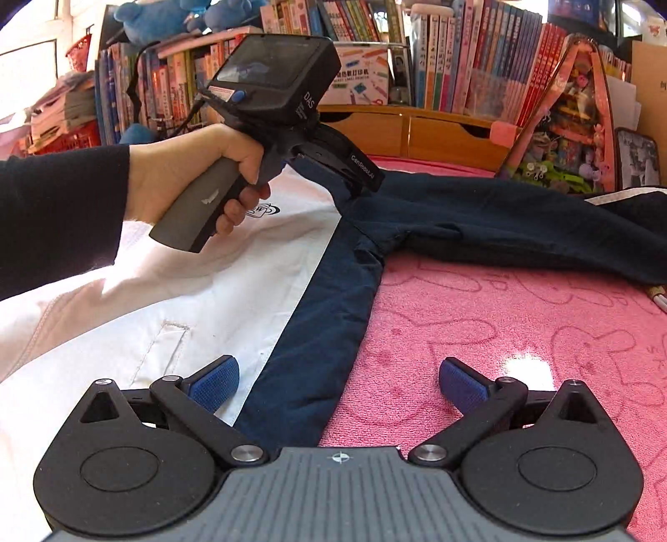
The 3D distance between pixel (300, 117) and pixel (200, 324) comes to 0.150 m.
From the lens, pixel (200, 324) is about 0.153 m away.
Seen from the camera, pixel (542, 98) lies at a depth of 0.256 m.
